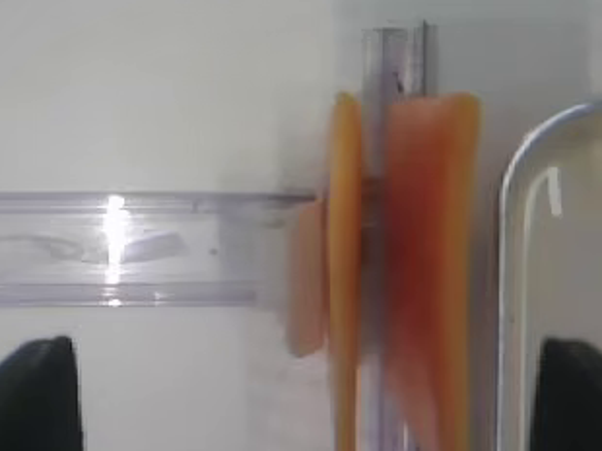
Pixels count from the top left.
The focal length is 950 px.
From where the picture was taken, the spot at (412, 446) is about 0.297 m away.
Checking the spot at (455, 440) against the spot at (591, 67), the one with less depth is the spot at (455, 440).
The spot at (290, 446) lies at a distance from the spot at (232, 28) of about 0.130 m.
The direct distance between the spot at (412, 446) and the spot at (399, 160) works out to 0.098 m.
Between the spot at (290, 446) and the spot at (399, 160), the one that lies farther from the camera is the spot at (290, 446).
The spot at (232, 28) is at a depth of 0.285 m.
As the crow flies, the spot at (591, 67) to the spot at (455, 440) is 0.134 m.
